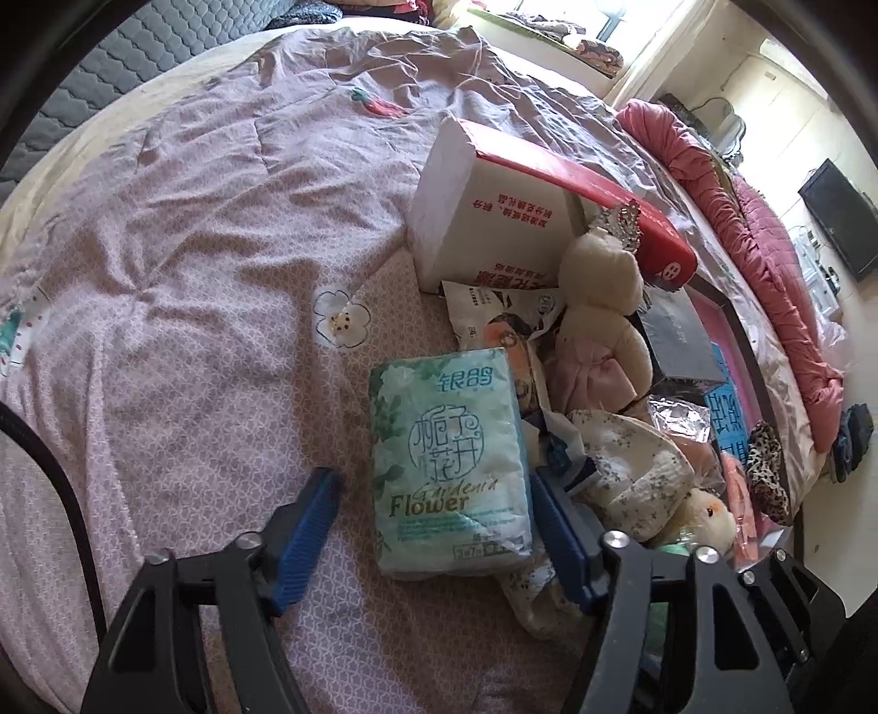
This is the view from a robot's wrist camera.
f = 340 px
Quick check: width of the green tissue pack in m?
0.052
The pink quilt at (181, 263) — depth in m?
0.128
Next, the distance between the green tissue pack at (446, 466) and the pink quilt. Measure in m.
0.161
how far away is the green tissue pack from the camera in this shot
Measure in m.
0.102
